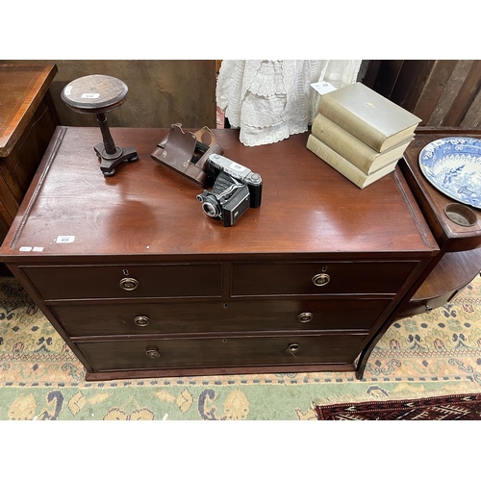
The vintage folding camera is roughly 0.5 feet across.
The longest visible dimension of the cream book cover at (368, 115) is 0.8 feet.
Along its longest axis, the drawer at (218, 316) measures 2.7 feet.
